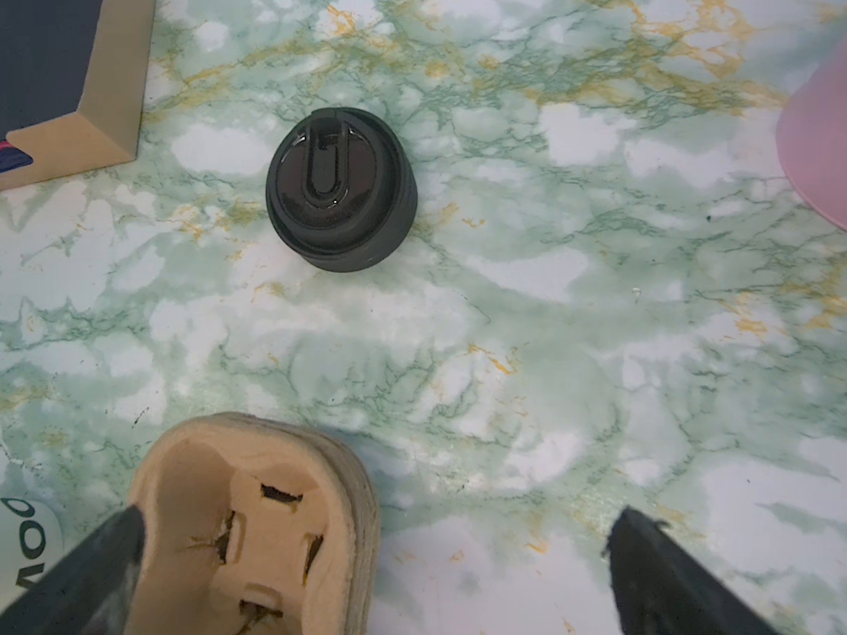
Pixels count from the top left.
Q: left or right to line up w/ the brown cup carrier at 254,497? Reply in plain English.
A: The side of the gripper that the brown cup carrier at 254,497 is on is the left.
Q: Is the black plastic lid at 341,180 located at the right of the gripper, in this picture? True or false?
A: False
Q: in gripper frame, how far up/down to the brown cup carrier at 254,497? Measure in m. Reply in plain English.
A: For the arm to point straight at the brown cup carrier at 254,497, its up/down shift in the gripper's own frame is 0.109 metres down.
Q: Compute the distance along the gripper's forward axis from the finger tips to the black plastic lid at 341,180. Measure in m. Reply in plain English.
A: The forward distance from the fingertips along the gripper's pointing direction to the black plastic lid at 341,180 is 0.204 metres.
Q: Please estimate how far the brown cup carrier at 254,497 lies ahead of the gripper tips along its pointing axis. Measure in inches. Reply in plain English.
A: The remaining forward travel before the fingers are even with the brown cup carrier at 254,497 is 3.8 inches.
